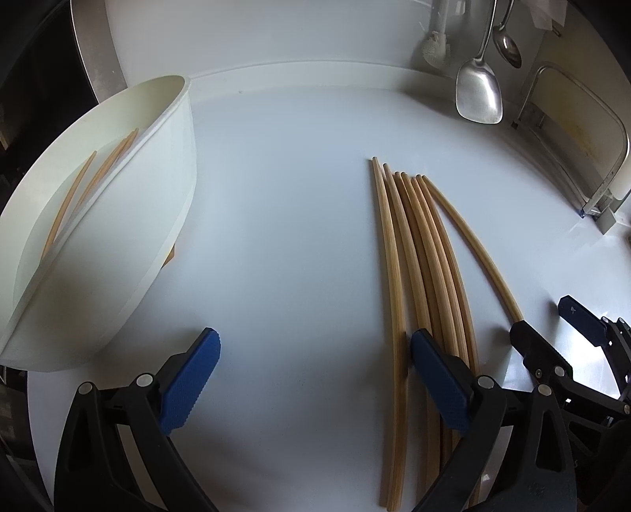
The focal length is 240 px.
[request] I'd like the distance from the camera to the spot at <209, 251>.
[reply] That's 0.141 meters.
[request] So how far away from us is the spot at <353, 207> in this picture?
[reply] That's 0.159 meters.
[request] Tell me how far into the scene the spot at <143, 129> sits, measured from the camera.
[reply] Depth: 0.187 meters.
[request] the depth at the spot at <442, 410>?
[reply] I'd estimate 0.070 meters.
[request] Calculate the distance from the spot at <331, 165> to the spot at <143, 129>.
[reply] Around 0.215 meters, point to point.
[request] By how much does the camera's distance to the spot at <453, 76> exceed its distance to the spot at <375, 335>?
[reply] 0.129 meters.
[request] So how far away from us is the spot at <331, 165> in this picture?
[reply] The depth is 0.181 meters.
